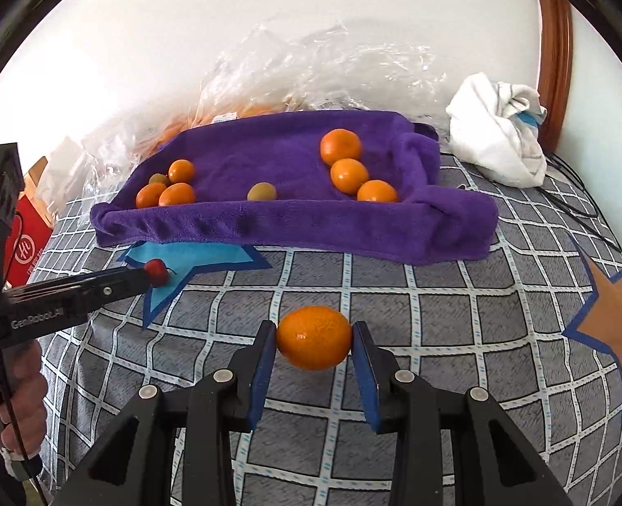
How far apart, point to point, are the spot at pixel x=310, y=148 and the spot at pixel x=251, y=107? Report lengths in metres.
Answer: Approximately 0.166 metres
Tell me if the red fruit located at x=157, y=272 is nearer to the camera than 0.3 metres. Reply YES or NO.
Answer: YES
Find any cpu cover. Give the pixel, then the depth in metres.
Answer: Not in frame
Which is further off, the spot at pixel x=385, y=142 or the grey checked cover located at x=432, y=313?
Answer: The spot at pixel x=385, y=142
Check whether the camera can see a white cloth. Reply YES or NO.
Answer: YES
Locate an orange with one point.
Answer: x=314, y=343
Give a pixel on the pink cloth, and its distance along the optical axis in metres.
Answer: Not in the image
